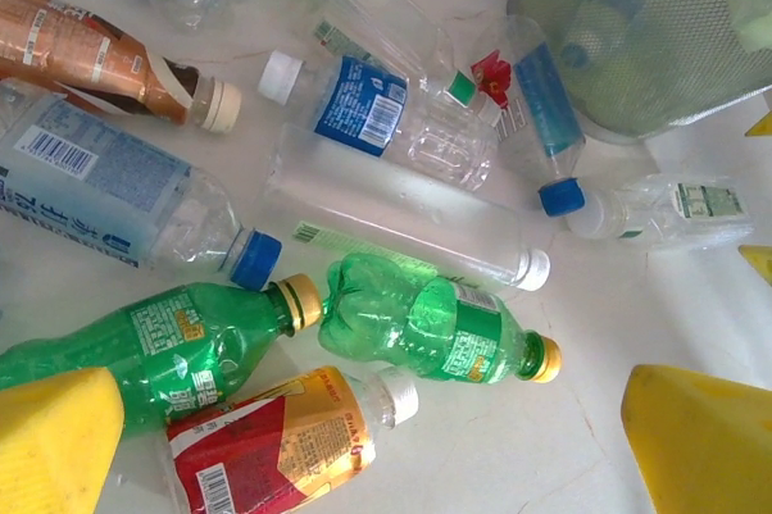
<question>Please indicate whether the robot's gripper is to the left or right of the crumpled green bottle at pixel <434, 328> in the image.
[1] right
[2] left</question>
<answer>[2] left</answer>
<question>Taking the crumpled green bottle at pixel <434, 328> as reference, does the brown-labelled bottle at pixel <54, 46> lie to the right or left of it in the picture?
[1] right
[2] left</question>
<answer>[2] left</answer>
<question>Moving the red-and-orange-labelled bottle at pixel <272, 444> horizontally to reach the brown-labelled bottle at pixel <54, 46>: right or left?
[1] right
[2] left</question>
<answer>[2] left</answer>
